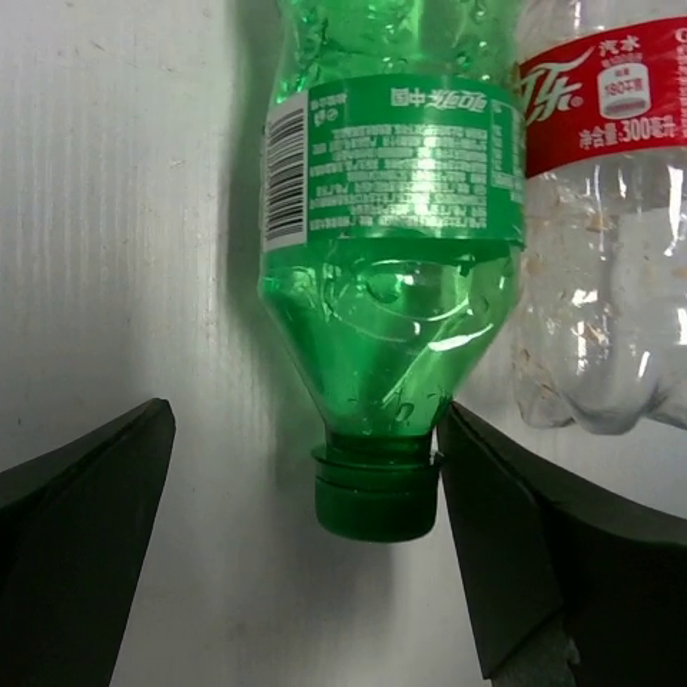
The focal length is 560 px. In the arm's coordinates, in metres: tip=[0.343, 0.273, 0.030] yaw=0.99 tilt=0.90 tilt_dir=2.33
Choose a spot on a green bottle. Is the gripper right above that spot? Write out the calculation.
Green bottle: pixel (394, 136)
Where the gripper would land: (303, 414)
Error right in the image ≈ 0.005 m
Error up in the image ≈ 0.057 m
Image right, in the arm's axes = (cos(yaw), sin(yaw)) = (cos(0.99), sin(0.99)) = (0.549, 0.836)
Image up, in the arm's axes = (-sin(yaw), cos(yaw)) = (-0.836, 0.549)
Move = error right · image right + error up · image up = 0.005 · (0.549, 0.836) + 0.057 · (-0.836, 0.549) = (-0.045, 0.035) m
Goal = tip + move = (0.343, 0.273) + (-0.045, 0.035) = (0.298, 0.308) m
Length of the move = √((-0.045)² + 0.035²) = 0.057 m
Lined up (within 0.02 m)? 0.057 ≥ 0.02, so no
